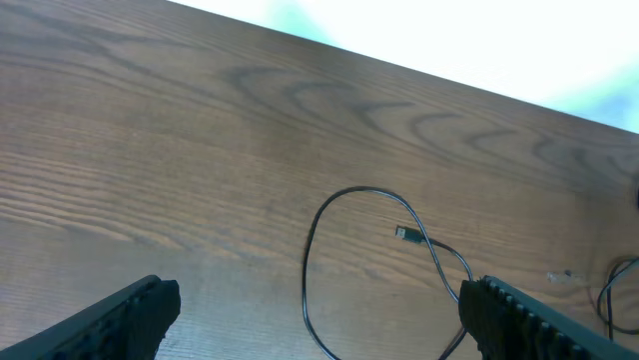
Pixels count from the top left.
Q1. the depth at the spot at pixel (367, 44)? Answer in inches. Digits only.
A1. 20.3

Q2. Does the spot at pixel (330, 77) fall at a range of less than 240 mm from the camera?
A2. No

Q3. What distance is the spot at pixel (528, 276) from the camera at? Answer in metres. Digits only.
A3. 0.511

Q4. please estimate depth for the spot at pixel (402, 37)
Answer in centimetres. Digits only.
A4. 49.1

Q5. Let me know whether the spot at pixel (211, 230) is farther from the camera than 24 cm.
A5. Yes

